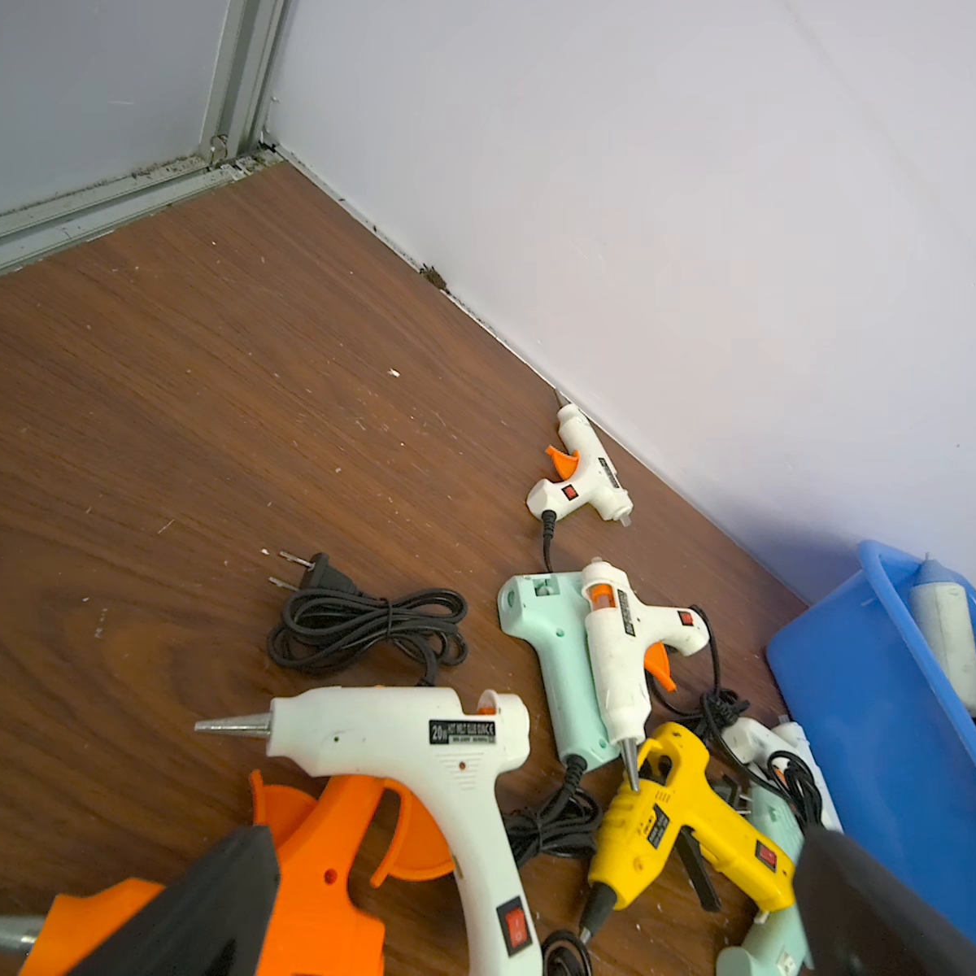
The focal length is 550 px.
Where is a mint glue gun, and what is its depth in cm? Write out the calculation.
Position in the image: (542, 607)
Edges: (536, 574), (572, 754)
Size in the image = sqrt((572 - 536)^2 + (754 - 574)^2) = 184 px
Actual size ≈ 10.2 cm
Depth = focal length * actual size / size in the image = 550 * 10.2 / 184 = 30.5 cm
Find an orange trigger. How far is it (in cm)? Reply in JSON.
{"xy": [656, 659], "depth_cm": 34.4}
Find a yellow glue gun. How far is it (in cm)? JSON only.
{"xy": [673, 815], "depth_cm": 29.9}
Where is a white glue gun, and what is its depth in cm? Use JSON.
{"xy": [396, 734], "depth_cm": 20.7}
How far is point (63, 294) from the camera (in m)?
0.279
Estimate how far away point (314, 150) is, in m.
0.494
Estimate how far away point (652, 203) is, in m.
0.456
